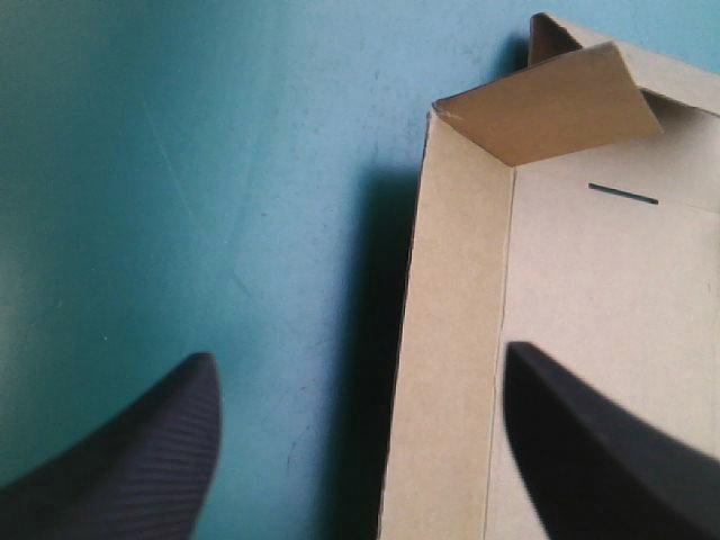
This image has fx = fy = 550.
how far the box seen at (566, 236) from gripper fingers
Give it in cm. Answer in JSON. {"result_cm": 28.7}
